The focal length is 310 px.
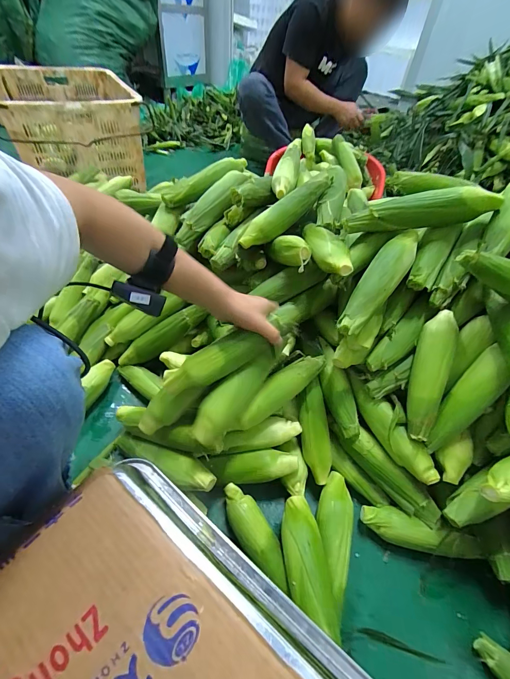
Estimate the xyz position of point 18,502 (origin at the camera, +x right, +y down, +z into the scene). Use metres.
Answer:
(-0.233, 0.161, 0.309)

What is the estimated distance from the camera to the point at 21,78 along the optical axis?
150.4 centimetres

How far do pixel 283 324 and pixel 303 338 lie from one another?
144 millimetres

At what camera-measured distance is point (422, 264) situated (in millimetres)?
535

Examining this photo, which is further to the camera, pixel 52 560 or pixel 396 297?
pixel 396 297

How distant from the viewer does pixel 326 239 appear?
561 mm

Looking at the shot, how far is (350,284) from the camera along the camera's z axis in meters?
0.576

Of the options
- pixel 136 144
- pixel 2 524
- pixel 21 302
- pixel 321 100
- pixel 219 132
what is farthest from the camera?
pixel 219 132

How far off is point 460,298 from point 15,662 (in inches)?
26.69

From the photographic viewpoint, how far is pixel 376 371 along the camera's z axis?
56.9 cm

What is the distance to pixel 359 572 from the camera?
1.676 feet

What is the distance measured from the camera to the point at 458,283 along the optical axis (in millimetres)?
527

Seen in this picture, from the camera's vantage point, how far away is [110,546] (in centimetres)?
27.1

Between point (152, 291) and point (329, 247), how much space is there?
0.997ft

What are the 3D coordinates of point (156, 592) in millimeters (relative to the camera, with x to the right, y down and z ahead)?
(-79, 204, 253)

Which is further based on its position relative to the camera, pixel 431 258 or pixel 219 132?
pixel 219 132

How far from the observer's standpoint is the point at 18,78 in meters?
1.495

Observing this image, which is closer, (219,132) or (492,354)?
(492,354)

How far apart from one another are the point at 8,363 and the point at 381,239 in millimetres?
570

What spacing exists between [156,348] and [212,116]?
2.151 meters

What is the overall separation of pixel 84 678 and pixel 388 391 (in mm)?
516

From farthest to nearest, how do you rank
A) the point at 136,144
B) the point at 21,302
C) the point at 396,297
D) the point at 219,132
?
1. the point at 219,132
2. the point at 136,144
3. the point at 396,297
4. the point at 21,302

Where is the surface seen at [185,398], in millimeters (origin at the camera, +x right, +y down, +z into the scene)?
(-111, 95, 504)
